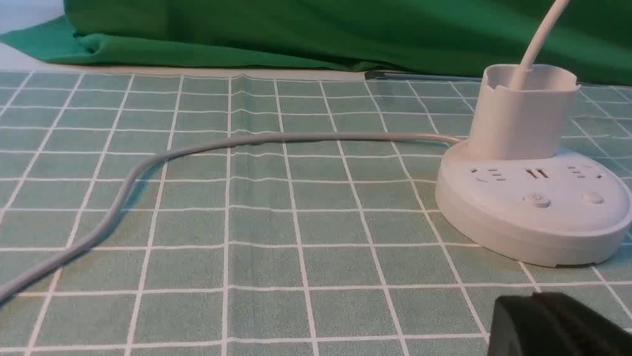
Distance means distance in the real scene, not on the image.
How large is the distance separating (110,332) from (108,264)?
0.056 m

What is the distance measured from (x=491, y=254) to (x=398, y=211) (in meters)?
0.071

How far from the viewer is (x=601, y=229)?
36.1 cm

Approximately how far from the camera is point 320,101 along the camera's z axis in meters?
0.562

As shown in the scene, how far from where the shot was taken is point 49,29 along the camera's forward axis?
0.664 metres

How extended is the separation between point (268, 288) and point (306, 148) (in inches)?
6.80

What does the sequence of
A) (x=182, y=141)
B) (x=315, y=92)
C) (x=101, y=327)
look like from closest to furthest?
1. (x=101, y=327)
2. (x=182, y=141)
3. (x=315, y=92)

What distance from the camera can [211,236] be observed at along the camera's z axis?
0.373 m

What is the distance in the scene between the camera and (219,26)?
2.049 ft

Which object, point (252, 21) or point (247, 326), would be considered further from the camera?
point (252, 21)

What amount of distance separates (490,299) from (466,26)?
36.7cm

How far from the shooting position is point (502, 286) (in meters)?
0.350

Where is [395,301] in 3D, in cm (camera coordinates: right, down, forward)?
(4.7, 7.3, 33.3)

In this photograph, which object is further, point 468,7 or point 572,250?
point 468,7

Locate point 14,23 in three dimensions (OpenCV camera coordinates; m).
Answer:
(-0.358, -0.183, 0.686)

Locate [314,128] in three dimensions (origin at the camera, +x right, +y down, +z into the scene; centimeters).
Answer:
(-0.1, -4.4, 51.2)

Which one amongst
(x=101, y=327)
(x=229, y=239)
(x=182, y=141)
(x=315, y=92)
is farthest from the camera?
(x=315, y=92)

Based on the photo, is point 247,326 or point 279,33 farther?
point 279,33

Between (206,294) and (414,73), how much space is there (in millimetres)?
405

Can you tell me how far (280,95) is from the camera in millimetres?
570

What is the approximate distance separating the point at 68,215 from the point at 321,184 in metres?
0.179

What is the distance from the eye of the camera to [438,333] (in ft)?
1.031

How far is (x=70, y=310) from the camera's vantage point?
0.311 metres
